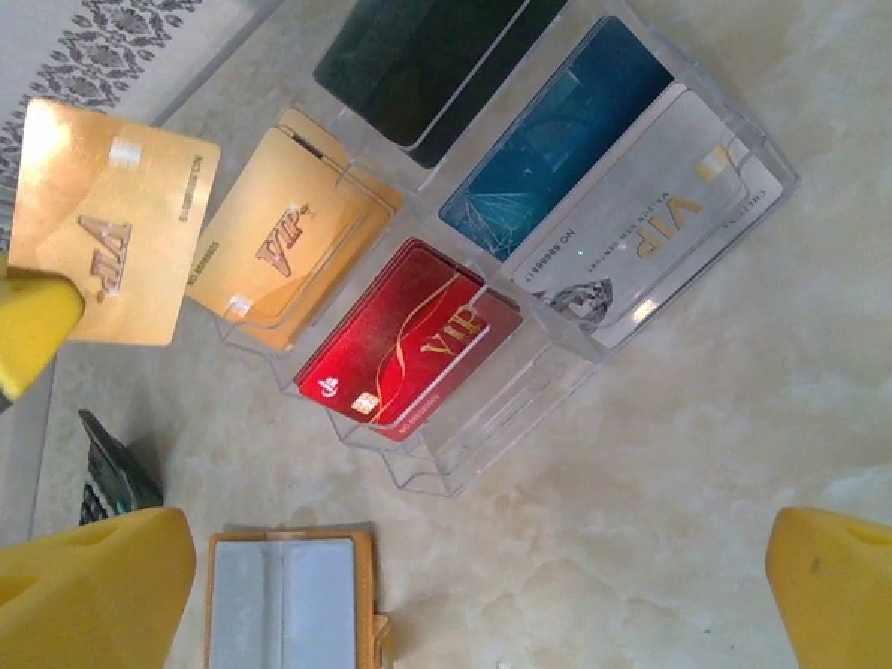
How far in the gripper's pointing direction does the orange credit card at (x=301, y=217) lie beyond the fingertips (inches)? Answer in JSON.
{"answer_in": 6.2}
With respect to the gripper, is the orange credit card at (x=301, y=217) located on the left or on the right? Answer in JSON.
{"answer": "left"}
